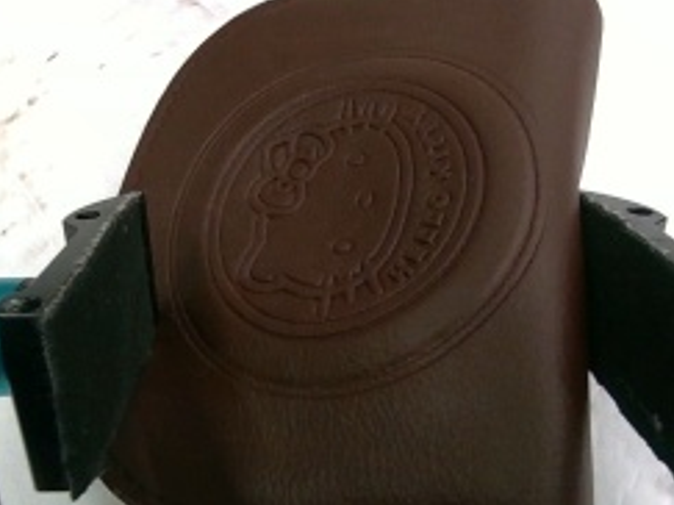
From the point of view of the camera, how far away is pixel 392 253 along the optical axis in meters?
0.089

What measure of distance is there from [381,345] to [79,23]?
147mm

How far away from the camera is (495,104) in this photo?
9.6cm

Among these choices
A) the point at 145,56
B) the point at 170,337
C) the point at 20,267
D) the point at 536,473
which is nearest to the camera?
the point at 536,473

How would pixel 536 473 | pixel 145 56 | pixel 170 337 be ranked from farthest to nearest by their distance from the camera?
pixel 145 56 → pixel 170 337 → pixel 536 473

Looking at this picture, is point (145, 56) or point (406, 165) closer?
point (406, 165)

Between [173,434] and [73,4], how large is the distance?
0.486ft

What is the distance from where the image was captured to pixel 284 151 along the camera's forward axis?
4.02 inches

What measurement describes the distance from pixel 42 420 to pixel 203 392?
0.085ft

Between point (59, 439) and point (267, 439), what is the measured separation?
0.090ft

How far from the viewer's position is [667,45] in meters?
0.159

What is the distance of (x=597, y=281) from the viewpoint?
0.090 meters

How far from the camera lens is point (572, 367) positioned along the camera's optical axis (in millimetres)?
81

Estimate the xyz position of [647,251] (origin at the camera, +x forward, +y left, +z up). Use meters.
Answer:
(0.080, -0.040, 0.000)

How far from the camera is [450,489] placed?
2.94 inches

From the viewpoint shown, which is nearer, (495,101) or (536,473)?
(536,473)

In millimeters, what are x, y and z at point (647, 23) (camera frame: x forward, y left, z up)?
(164, -82, 61)

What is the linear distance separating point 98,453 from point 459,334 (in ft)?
0.164

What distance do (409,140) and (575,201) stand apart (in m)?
0.027

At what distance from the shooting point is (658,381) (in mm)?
78

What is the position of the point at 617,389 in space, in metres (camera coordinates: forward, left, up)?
(0.086, -0.039, -0.019)

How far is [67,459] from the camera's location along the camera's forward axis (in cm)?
6.9

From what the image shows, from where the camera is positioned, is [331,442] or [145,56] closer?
[331,442]
